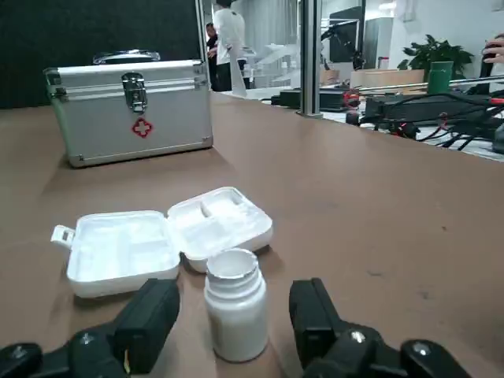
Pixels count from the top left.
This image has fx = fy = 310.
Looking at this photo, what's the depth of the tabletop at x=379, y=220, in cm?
Maybe 30cm.
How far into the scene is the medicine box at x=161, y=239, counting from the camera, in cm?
26cm or so.
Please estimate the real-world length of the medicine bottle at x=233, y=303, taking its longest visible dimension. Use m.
I'd put the medicine bottle at x=233, y=303 at 0.06m.
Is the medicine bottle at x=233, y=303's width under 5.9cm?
yes
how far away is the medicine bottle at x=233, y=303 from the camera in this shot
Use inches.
Roughly 6in from the viewpoint.
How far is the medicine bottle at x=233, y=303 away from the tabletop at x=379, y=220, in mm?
Roughly 200mm.
